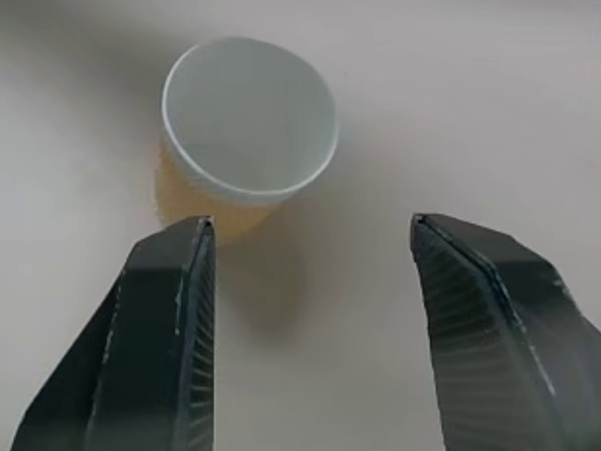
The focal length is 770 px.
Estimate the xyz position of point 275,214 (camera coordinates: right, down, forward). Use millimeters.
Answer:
(-12, -5, 372)

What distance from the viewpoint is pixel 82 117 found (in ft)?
1.178

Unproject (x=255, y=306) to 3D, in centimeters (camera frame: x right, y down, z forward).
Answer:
(-2.1, 3.6, 35.3)

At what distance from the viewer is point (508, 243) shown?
0.283 feet

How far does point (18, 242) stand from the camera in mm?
328

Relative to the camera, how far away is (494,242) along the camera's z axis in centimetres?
8.7

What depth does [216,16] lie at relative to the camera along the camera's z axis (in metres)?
0.403

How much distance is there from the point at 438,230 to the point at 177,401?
0.136 ft

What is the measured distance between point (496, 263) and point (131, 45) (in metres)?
0.332

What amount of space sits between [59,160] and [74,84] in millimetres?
42

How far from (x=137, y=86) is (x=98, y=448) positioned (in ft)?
1.085

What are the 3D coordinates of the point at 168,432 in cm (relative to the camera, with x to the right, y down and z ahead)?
(-1.1, 1.6, 6.2)

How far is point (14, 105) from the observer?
0.349m

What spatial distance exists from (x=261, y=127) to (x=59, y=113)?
3.86 inches

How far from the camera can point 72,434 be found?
0.207ft

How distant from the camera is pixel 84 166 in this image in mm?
351

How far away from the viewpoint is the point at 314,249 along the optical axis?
1.218ft
